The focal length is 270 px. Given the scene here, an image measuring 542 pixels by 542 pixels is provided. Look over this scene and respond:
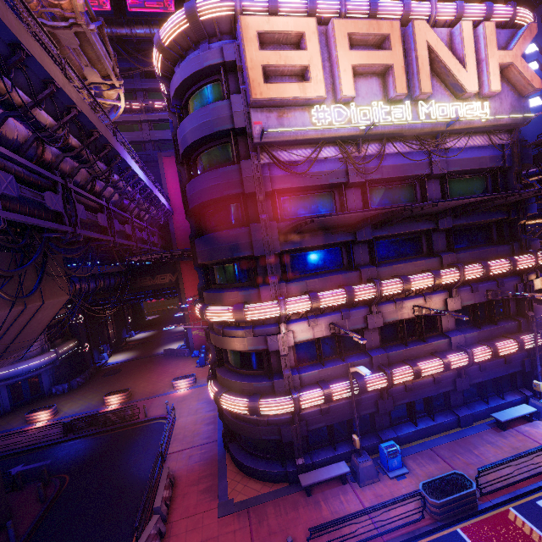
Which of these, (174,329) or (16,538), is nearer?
(16,538)

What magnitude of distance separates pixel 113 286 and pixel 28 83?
25754 millimetres

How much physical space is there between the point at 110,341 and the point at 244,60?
150 feet

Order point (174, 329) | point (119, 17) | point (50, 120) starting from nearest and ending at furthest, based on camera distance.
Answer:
point (50, 120)
point (119, 17)
point (174, 329)

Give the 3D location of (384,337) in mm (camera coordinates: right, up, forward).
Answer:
(6466, -3802, 15500)

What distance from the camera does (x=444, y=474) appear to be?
12.0m

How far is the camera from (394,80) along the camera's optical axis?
491 inches

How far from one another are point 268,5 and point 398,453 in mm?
22038

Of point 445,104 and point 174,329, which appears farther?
point 174,329

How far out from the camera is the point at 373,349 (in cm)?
1503

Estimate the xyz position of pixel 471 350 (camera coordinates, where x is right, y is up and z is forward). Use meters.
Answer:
(10.95, -4.33, 14.82)

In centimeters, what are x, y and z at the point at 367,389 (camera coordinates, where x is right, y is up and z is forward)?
(490, -597, 1370)

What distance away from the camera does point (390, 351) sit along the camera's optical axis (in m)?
14.9

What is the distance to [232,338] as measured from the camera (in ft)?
45.6

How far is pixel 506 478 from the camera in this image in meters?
12.3

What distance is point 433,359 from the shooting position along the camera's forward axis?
14703 millimetres

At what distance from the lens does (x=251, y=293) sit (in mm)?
13266

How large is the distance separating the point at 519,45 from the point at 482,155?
5169 mm

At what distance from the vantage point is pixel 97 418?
70.1ft

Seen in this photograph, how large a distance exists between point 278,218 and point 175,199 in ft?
83.2

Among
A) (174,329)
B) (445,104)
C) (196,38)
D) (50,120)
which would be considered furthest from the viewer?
(174,329)

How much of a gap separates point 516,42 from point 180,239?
33.1 meters
